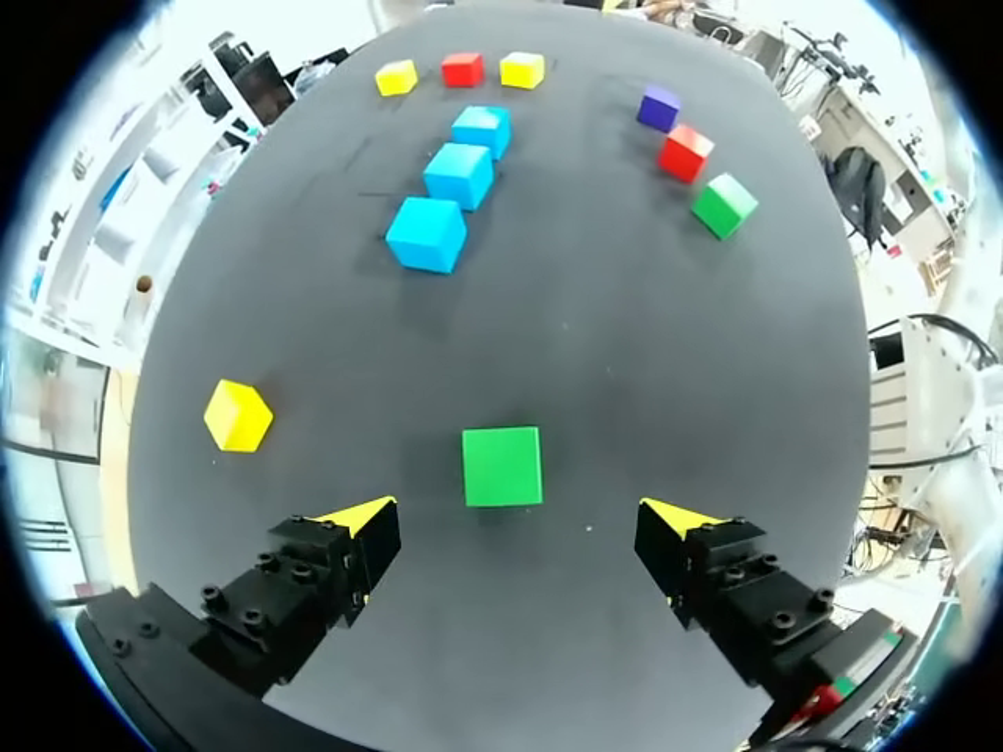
The physical width of the green cube at <503, 477> comes out to 0.029 m.
From the lens, the yellow cube at <238, 415> is about 0.132 m away.
